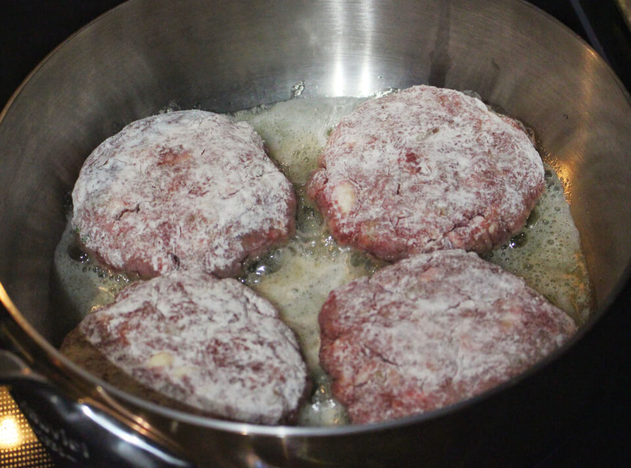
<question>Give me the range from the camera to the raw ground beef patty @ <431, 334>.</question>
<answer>14.2 inches</answer>
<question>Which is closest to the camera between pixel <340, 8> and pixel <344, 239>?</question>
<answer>pixel <344, 239></answer>
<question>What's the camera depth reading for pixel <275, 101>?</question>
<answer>19.7 inches</answer>
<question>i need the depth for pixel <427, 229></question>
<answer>15.8 inches</answer>
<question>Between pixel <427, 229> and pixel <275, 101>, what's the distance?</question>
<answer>5.6 inches</answer>
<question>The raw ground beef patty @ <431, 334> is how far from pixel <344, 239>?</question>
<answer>2.9 inches</answer>
